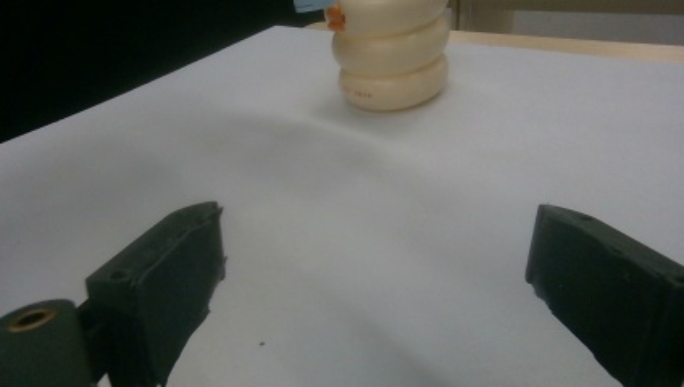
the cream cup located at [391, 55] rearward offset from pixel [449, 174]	4 centimetres
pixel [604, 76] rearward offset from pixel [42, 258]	6 centimetres
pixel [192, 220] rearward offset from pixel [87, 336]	2 centimetres
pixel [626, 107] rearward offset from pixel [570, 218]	18 centimetres
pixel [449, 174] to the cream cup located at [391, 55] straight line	11 centimetres
